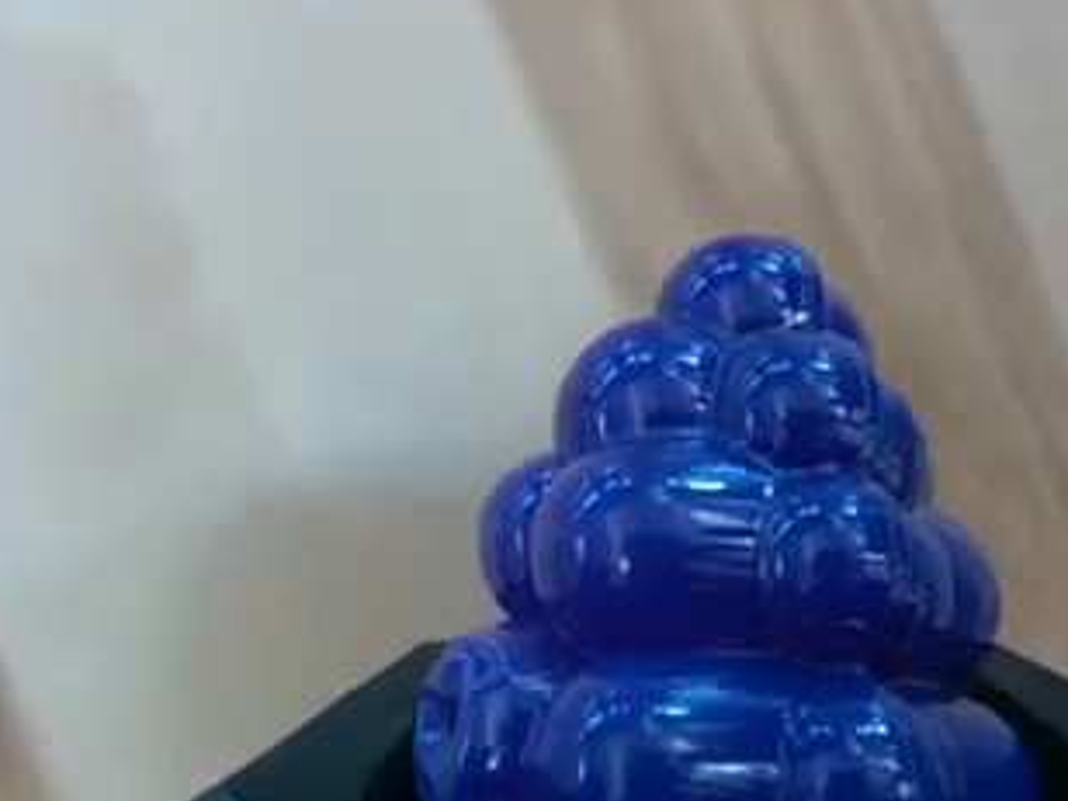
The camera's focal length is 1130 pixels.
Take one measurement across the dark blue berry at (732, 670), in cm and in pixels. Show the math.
Physical size ≈ 4.2 cm
Edges: (435, 670), (976, 670)
Size in the image = 976 - 435 = 541 px
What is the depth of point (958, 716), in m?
0.082
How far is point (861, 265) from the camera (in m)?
0.131
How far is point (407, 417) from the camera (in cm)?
13.4
